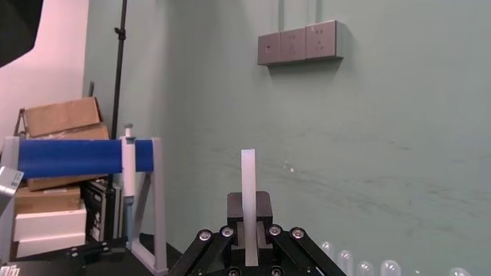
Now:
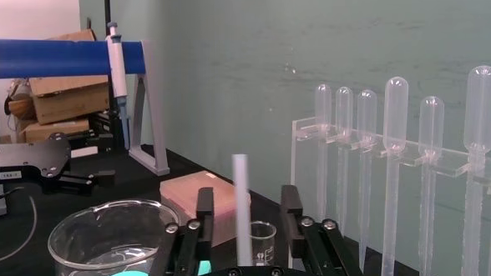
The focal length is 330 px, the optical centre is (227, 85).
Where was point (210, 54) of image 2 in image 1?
[210, 139]
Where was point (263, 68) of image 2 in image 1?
[262, 162]
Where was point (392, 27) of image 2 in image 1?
[384, 144]
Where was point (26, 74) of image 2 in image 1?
[44, 174]
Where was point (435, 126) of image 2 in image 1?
out of view
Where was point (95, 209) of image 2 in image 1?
out of view
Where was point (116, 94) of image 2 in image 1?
[125, 194]
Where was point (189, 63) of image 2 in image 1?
[189, 145]
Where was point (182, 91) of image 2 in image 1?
[180, 170]
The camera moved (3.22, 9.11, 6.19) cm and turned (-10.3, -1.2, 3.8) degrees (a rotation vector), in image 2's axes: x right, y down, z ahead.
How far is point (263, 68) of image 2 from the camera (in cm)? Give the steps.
Match in image 1: (262, 162)
Lens distortion: small
With the camera's turn undone = (262, 162) rotated by (10.3, 1.2, -3.8) degrees = (271, 99)
Disparity in y = 99 - 68 = 31 px
Pixels from centre = 99 - 85 = 14 px
Depth = (focal length * move down - pixels from centre * move ahead) / disparity = (330 * 9.11 - 14 * 6.19) / 31 = (3006.3 - 86.66) / 31 = 2919.64 / 31 = 94.2 cm
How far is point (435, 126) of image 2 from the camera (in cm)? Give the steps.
Match in image 1: out of view, so can't triangulate
Estimated depth ~ 20.7 cm
